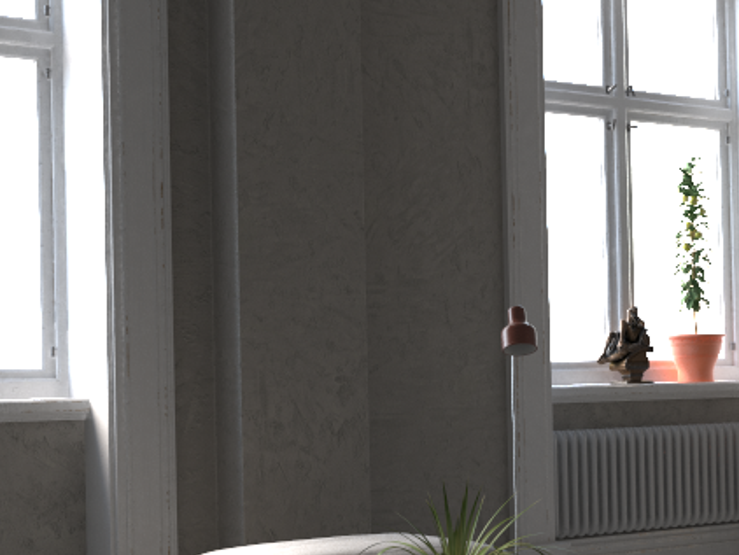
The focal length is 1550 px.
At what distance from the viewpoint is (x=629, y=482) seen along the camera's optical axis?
622 centimetres

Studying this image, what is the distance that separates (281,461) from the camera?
16.7ft

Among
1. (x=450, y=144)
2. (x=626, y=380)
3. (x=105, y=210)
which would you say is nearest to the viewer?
(x=105, y=210)

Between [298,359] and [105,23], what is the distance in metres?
1.23

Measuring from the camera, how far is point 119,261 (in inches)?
199

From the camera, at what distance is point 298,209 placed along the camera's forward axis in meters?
5.19

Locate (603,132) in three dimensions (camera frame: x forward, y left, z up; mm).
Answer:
(6603, -999, 622)

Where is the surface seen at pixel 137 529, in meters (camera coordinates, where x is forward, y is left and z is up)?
(5.02, 0.73, -0.80)

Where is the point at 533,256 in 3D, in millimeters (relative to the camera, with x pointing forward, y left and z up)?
(5850, -619, 80)

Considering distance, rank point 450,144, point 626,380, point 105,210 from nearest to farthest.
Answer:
point 105,210
point 450,144
point 626,380

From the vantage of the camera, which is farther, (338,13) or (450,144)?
(450,144)

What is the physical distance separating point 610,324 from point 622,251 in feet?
1.05

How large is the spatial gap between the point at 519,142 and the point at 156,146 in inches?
56.5

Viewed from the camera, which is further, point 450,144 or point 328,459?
point 450,144

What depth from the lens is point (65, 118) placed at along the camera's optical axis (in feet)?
17.7

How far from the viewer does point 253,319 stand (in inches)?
200

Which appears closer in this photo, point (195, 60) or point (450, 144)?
point (195, 60)

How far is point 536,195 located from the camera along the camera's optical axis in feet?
19.3

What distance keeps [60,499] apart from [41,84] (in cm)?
139

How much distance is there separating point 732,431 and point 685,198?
1.03 meters

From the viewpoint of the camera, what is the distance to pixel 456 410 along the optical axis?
567 cm

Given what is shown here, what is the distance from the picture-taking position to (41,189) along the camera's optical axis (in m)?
5.39

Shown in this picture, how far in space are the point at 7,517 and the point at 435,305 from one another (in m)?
1.64
